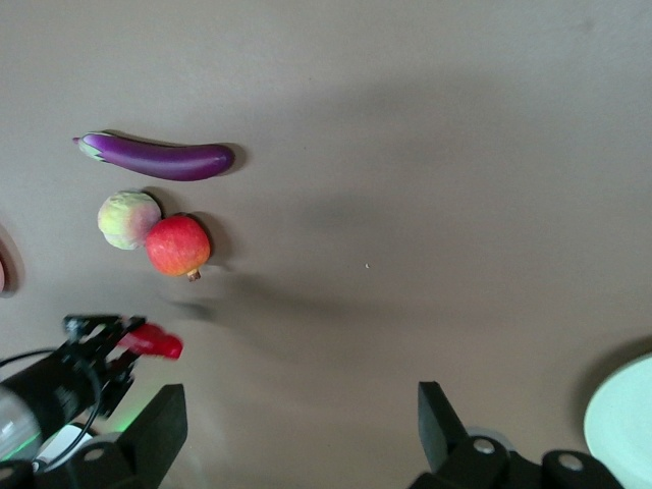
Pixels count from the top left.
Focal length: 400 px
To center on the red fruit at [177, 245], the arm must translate left.
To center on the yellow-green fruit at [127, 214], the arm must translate left.
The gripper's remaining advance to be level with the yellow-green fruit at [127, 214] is 13.3 in.
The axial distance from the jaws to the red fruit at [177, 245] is 13.0 in.
